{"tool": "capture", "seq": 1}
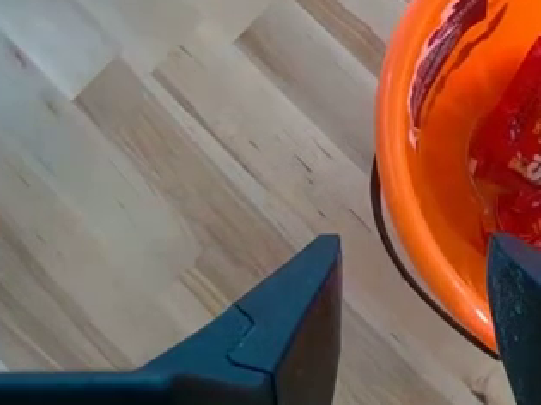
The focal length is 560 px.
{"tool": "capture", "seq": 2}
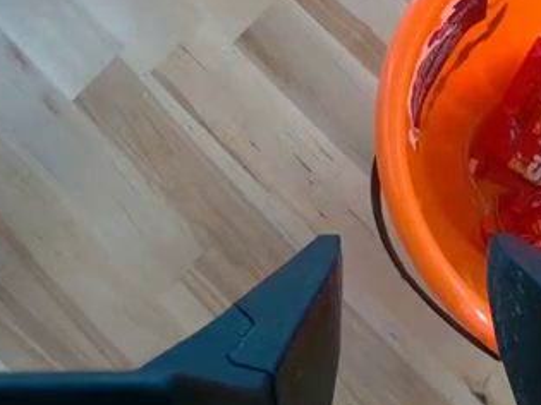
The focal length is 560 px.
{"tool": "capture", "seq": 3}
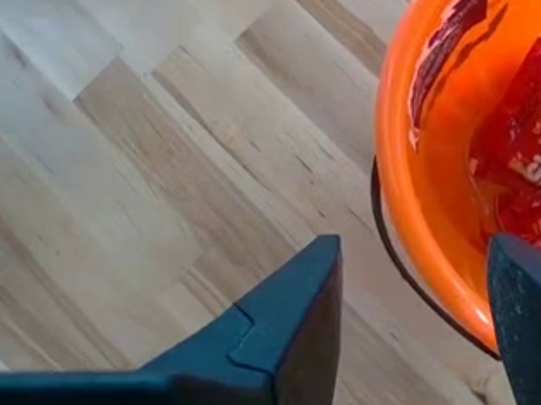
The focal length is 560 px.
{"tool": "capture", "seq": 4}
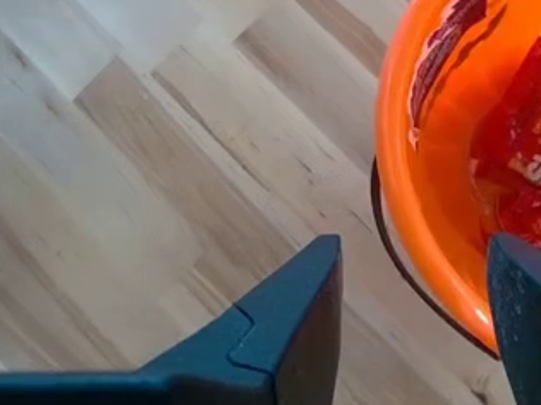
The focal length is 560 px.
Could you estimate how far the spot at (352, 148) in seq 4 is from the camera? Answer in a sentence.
It's about 312 mm away.
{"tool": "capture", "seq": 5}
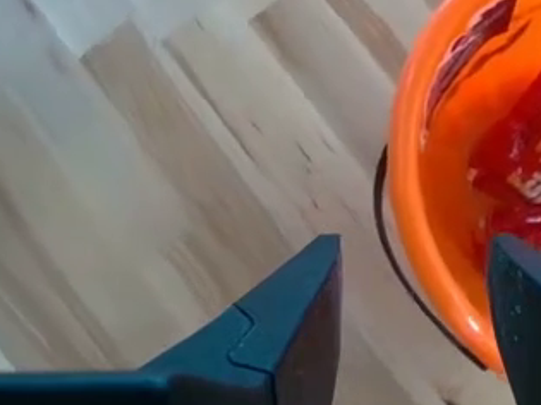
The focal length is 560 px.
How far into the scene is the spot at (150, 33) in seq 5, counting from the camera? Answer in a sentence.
I'd say 331 mm.
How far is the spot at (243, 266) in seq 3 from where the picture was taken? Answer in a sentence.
I'd estimate 326 mm.
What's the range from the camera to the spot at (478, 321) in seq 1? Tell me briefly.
Roughly 167 mm.
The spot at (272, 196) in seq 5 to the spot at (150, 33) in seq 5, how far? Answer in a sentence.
It's about 118 mm.
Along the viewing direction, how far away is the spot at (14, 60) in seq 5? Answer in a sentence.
The depth is 345 mm.
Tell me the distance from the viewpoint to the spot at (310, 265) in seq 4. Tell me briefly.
Roughly 90 mm.
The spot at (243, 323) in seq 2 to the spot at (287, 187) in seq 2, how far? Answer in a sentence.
That's roughly 250 mm.
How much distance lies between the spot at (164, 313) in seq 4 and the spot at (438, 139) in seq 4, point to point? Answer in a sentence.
They're about 183 mm apart.
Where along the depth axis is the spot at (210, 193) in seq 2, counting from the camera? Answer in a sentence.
The depth is 329 mm.
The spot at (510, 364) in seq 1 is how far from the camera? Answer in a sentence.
The spot at (510, 364) in seq 1 sits about 89 mm away.
